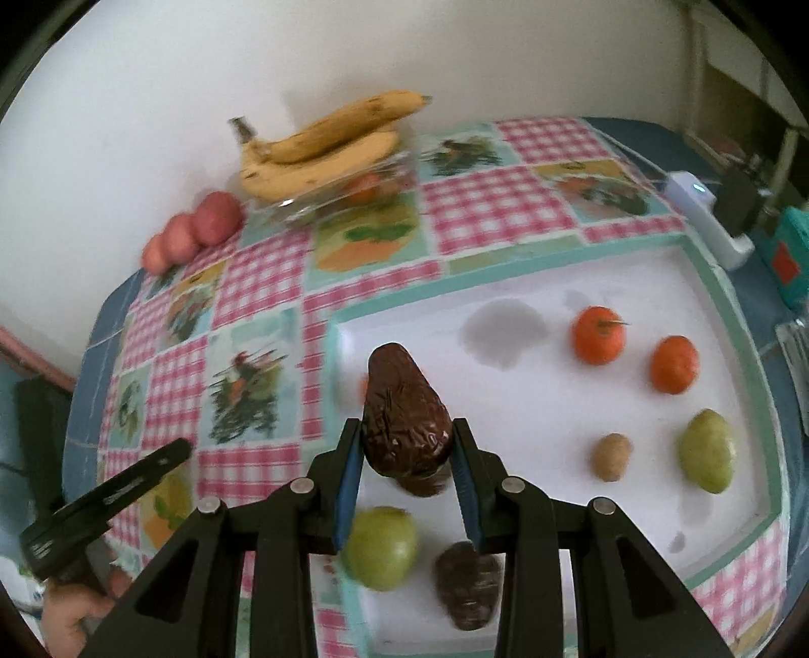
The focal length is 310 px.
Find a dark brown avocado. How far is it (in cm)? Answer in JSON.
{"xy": [402, 415], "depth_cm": 10.4}
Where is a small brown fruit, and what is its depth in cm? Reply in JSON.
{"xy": [612, 457], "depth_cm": 12.9}
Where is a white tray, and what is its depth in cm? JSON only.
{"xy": [506, 284], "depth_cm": 20.1}
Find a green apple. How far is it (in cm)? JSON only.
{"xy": [382, 547], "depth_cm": 13.0}
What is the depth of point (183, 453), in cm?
18.8
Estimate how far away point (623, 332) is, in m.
0.149
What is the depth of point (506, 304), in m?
0.206
